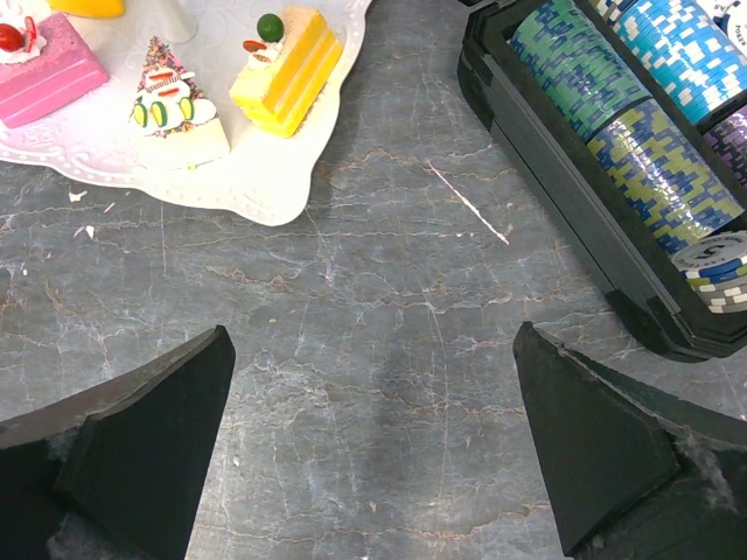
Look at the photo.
If the image is rotated 180 degrees, which side of the yellow cake seen at (286, 72) does the pink cake seen at (28, 88) end up on: left or right?
Answer:
right
Excluding the object nearer the right edge of the view, which one remains, the pink cake seen at (28, 88) or the yellow cake seen at (286, 72)?
Answer:
the pink cake
